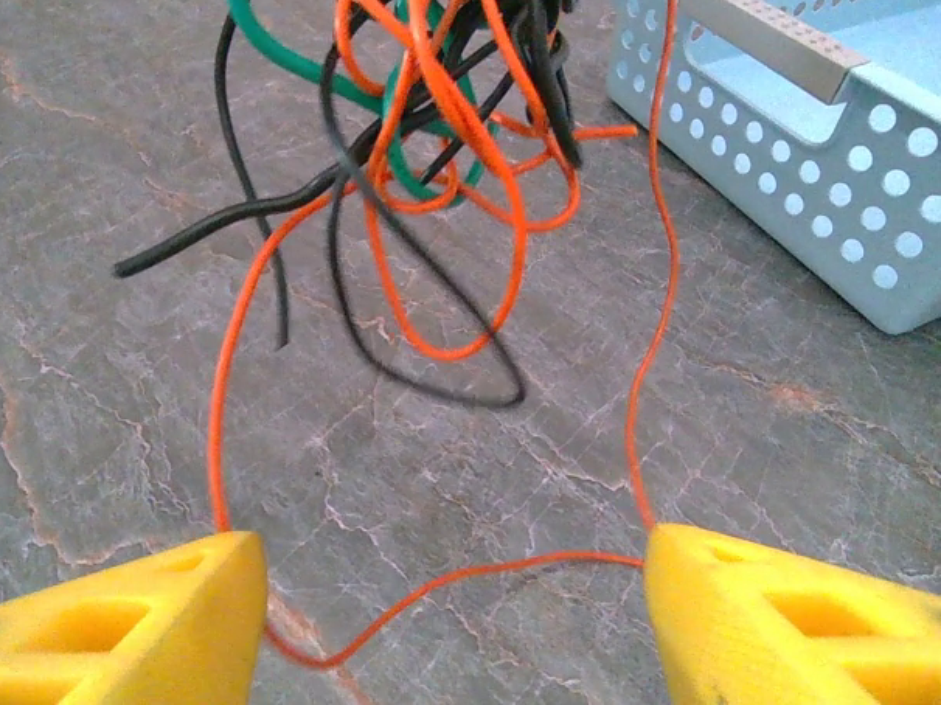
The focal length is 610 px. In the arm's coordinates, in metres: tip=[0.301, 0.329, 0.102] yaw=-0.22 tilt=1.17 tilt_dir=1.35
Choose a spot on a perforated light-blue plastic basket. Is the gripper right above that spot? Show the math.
Perforated light-blue plastic basket: at (850, 107)
Spot straight below the gripper: (449, 674)
Error right in the image ~ 0.130 m
Error up in the image ~ 0.148 m
Image right, in the arm's axes = (cos(yaw), sin(yaw)) = (cos(-0.22), sin(-0.22)) = (0.976, -0.218)
Image up, in the arm's axes = (-sin(yaw), cos(yaw)) = (0.218, 0.976)
Move = error right * image right + error up * image up = 0.130 * (0.976, -0.218) + 0.148 * (0.218, 0.976) = (0.159, 0.116) m
New position = tip + move = (0.301, 0.329) + (0.159, 0.116) = (0.460, 0.445) m
Distance to move = sqrt(0.159**2 + 0.116**2) = 0.197 m
Lined up (within 0.02 m)? 0.197 >= 0.02, so no
